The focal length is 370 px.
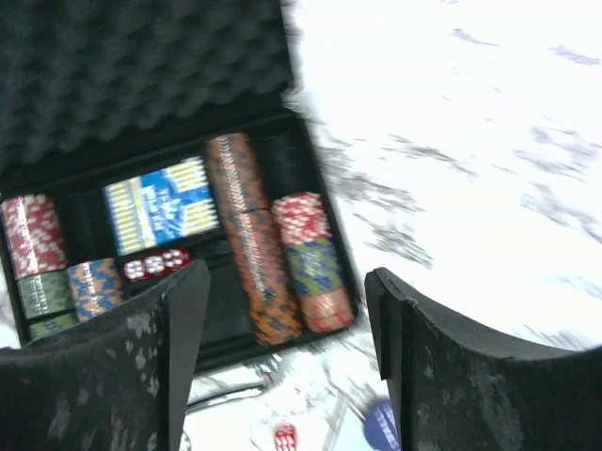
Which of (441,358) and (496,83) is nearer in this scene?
(441,358)

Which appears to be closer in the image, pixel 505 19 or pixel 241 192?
pixel 241 192

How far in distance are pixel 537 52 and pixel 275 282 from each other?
33.1cm

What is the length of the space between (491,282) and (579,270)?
0.272ft

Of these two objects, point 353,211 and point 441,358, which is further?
point 353,211

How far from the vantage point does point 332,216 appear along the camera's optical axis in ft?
1.013

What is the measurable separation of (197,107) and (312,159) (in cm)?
10.7

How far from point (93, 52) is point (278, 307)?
0.221 m

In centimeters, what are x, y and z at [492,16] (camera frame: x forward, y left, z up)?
(35.3, -18.3, 20.6)

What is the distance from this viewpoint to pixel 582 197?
34.1cm

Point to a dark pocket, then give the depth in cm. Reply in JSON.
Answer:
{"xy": [227, 320], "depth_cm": 33.7}

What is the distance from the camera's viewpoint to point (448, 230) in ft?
1.126

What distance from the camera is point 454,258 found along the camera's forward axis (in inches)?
13.45

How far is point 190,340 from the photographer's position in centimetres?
12.6

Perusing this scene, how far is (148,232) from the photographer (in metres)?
0.322

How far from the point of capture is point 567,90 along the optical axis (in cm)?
34.7

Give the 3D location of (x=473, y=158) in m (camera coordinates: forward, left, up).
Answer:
(0.346, -0.160, 0.066)

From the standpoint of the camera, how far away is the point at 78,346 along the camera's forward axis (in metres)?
0.072
